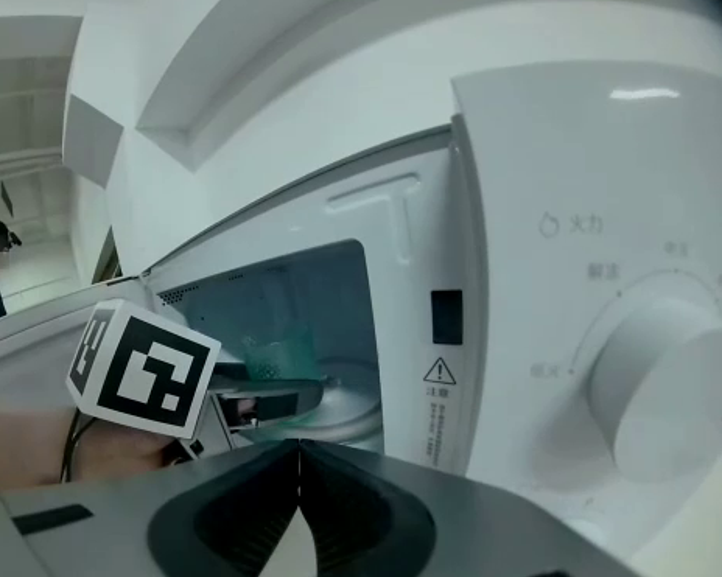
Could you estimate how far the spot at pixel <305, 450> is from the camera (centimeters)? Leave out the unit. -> 8.5
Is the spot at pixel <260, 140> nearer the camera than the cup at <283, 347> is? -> No.
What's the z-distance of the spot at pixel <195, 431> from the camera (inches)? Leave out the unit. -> 3.9
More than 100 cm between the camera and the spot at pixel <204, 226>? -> No.
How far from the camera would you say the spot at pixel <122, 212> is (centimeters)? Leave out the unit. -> 48.0
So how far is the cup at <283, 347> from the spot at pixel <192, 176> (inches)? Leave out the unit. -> 26.8
